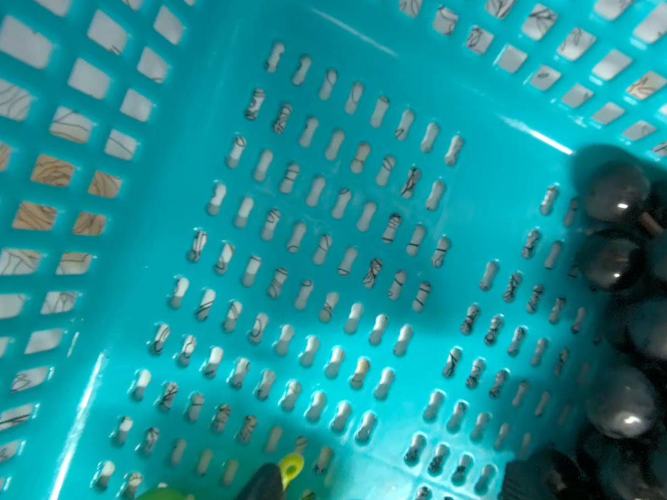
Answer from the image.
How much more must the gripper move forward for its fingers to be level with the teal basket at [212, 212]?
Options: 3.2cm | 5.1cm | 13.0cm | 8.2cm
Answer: 5.1cm
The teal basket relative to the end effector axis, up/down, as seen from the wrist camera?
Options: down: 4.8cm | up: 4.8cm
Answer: up: 4.8cm
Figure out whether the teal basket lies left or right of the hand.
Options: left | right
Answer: left
